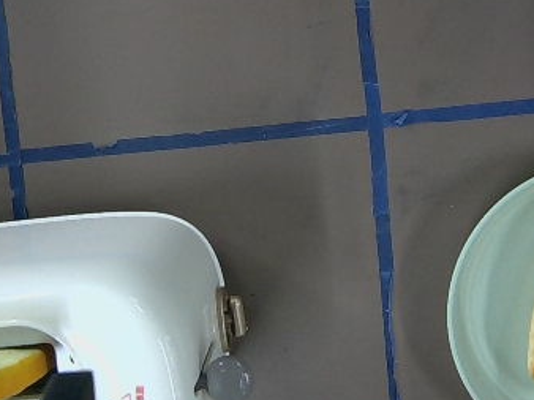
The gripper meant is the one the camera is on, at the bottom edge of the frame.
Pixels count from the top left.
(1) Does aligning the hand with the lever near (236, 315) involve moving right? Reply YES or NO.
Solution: NO.
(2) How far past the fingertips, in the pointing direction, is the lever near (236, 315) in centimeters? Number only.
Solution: 28.8
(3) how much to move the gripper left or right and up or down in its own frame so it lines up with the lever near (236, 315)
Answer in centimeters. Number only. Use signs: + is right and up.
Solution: (-2.7, -9.2)
